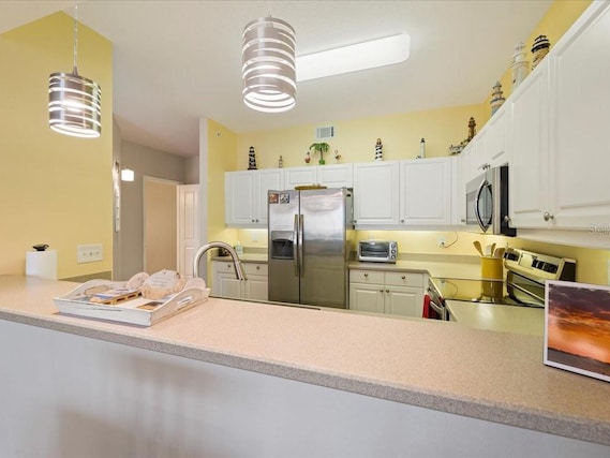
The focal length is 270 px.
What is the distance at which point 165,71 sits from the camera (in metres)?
2.44

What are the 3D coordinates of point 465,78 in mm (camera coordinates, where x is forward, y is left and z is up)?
(2620, -1534, 1435)

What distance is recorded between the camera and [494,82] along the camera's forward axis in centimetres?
265

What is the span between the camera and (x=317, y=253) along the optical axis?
3090 mm

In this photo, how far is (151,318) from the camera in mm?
767

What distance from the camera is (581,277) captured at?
1.51 m

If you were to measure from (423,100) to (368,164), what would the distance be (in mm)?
909

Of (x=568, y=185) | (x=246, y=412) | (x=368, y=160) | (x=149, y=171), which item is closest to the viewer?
(x=246, y=412)

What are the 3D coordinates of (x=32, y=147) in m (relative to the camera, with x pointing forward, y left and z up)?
(1.53, 1.58, 0.47)

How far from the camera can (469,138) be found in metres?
3.02

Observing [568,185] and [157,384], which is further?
[568,185]

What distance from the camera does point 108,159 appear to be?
199 cm

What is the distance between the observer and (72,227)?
1.74 m

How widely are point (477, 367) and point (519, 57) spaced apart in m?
1.82

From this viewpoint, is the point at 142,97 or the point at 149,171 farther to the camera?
the point at 149,171

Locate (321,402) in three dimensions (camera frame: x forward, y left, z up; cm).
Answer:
(72, -4, -46)

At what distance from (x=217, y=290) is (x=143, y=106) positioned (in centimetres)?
249

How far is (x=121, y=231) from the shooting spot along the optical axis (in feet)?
13.9

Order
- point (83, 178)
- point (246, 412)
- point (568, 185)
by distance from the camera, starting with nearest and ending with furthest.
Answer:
point (246, 412) → point (568, 185) → point (83, 178)

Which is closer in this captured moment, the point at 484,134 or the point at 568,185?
the point at 568,185

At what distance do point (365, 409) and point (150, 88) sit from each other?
10.9 feet

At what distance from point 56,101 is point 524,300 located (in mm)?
2743

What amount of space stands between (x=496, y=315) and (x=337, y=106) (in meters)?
2.67
